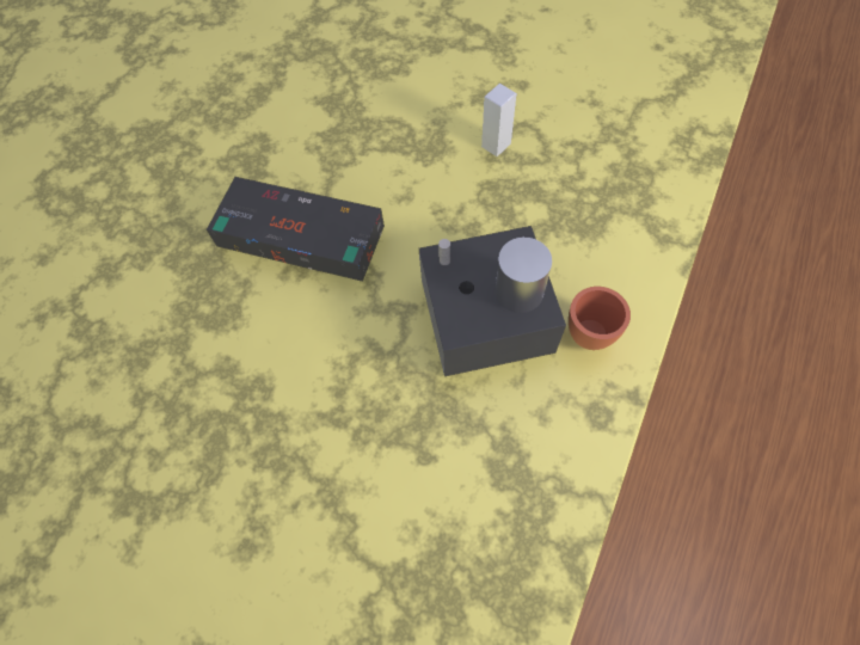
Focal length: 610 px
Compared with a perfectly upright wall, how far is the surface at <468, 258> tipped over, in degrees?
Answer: 90
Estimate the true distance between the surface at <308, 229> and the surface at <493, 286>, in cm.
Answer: 19
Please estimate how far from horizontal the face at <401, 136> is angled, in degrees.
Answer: 0
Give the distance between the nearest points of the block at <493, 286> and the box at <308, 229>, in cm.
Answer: 5
